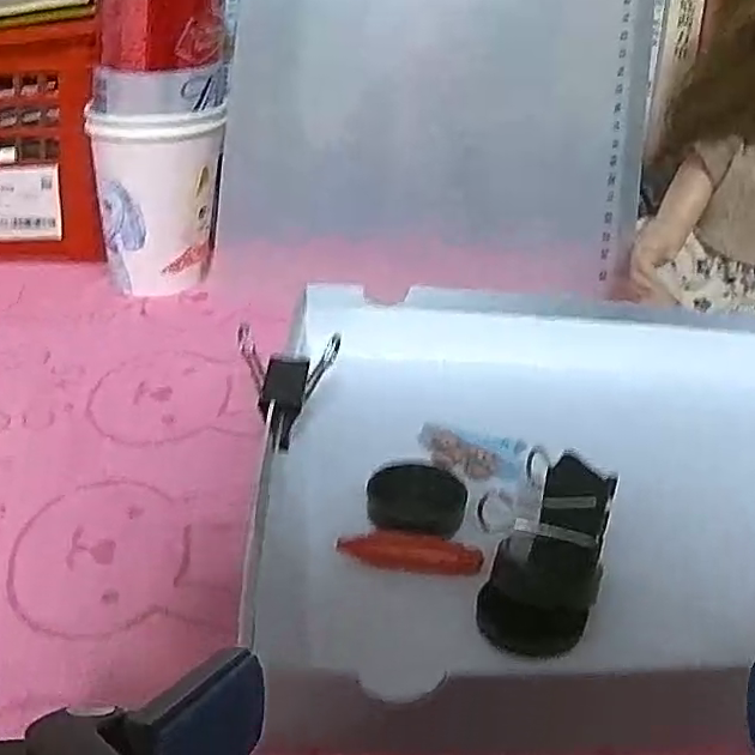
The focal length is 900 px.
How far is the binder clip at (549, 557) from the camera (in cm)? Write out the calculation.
Actual size ≈ 3.2 cm
Endpoints: (505, 538), (599, 579)
Size in pixels = sqrt((599 - 505)^2 + (579 - 538)^2) = 103 px
Distance from the camera = focal length * actual size / size in pixels = 900 * 3.2 / 103 = 28.0 cm
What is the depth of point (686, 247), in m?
0.48
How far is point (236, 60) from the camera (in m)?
0.41
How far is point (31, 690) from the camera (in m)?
0.21
